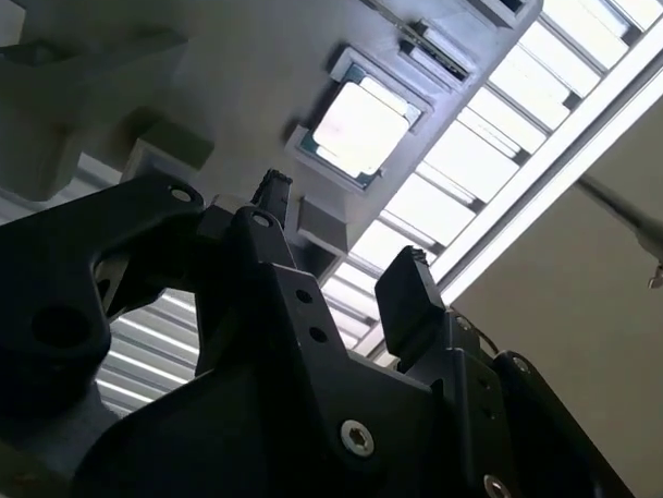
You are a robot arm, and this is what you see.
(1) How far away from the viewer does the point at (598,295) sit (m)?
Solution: Its depth is about 1.355 metres.
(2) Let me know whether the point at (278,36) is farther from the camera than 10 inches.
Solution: No.
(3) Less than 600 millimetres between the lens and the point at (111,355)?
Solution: Yes.
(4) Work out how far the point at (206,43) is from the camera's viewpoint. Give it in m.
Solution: It's roughly 0.221 metres from the lens.
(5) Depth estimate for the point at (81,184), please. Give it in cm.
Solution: 26.8 centimetres.
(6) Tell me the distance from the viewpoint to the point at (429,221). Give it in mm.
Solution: Close to 288 millimetres.
